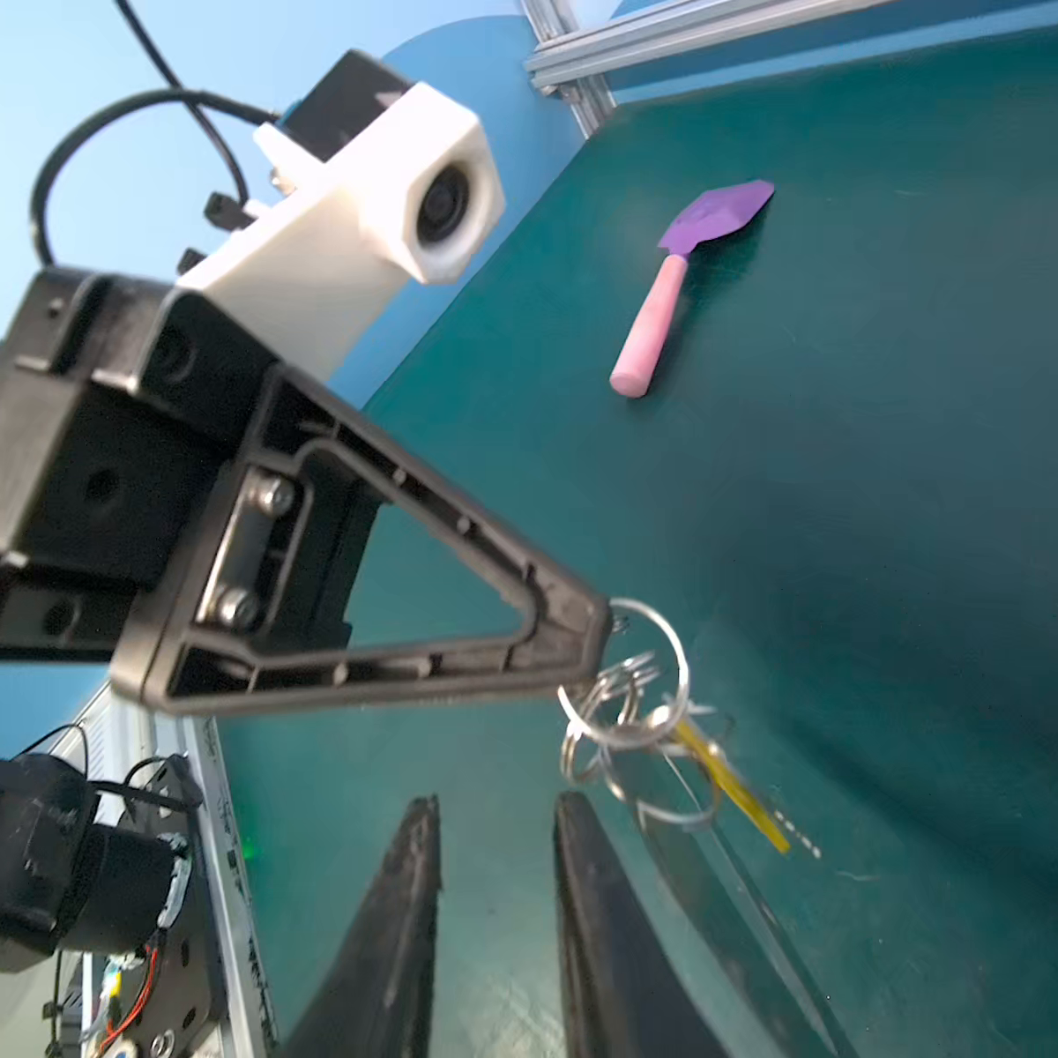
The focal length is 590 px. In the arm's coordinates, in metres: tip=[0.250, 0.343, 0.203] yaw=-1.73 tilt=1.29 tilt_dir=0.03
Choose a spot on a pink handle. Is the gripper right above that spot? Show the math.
Pink handle: at (635, 365)
Going straight down, the gripper lands at: (777, 972)
Error right in the image ≈ 0.013 m (measured parallel to the ground, though from here the point appears left of the landing spot)
Error up in the image ≈ 0.296 m
Image right, in the arm's axes = (cos(yaw), sin(yaw)) = (cos(-1.73), sin(-1.73)) = (-0.159, -0.987)
Image up, in the arm's axes = (-sin(yaw), cos(yaw)) = (0.987, -0.159)
Move = error right × image right + error up × image up = 0.013 × (-0.159, -0.987) + 0.296 × (0.987, -0.159) = (0.290, -0.060) m
Target = tip + move = (0.250, 0.343) + (0.290, -0.060) = (0.540, 0.283) m
Length of the move = √(0.290² + (-0.060)²) = 0.296 m
Lined up (within 0.02 m)? 0.296 ≥ 0.02, so no
